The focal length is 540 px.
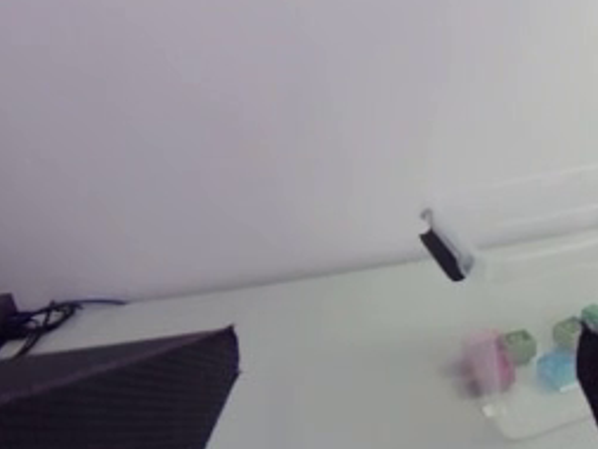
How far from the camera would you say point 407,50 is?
708 mm

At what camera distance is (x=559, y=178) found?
1.603ft

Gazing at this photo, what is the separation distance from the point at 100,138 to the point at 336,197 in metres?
0.369

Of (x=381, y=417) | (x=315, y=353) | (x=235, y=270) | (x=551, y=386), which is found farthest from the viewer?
(x=235, y=270)

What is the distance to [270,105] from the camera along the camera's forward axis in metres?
0.740

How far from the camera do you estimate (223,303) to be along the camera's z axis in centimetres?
77.1

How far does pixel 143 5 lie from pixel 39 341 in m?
0.511

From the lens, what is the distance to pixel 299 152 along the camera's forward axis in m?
0.761

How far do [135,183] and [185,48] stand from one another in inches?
8.33

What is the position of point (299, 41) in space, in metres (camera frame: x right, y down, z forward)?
(-0.006, -0.251, 0.710)

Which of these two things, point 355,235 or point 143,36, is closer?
point 143,36

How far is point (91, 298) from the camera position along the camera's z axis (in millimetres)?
850

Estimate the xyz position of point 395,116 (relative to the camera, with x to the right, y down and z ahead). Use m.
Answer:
(0.135, -0.152, 0.738)

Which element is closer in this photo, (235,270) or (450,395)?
(450,395)

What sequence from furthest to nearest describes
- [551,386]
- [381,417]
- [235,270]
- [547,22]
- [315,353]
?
1. [235,270]
2. [547,22]
3. [315,353]
4. [381,417]
5. [551,386]

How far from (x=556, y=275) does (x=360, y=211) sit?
0.463 m

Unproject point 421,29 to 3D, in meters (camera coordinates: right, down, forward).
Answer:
(0.165, -0.273, 0.697)

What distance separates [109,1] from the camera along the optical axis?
700mm

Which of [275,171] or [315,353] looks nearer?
[315,353]

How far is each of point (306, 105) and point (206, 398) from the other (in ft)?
2.212

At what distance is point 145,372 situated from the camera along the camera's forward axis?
7.6 cm

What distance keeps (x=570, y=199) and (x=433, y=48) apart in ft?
1.066

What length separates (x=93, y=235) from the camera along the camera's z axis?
32.07 inches
